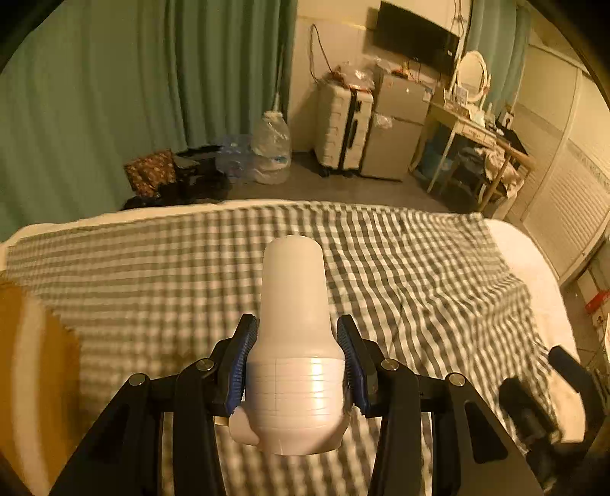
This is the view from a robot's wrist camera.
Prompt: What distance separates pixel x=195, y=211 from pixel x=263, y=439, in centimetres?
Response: 32.0

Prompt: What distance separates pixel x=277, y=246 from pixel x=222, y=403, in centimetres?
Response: 8.4

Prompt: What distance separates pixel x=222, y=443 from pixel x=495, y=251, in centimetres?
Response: 53.2

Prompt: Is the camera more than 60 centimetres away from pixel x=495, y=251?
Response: no

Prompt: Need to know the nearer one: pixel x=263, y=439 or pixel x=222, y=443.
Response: pixel x=263, y=439

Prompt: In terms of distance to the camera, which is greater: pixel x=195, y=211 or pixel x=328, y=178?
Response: pixel x=328, y=178

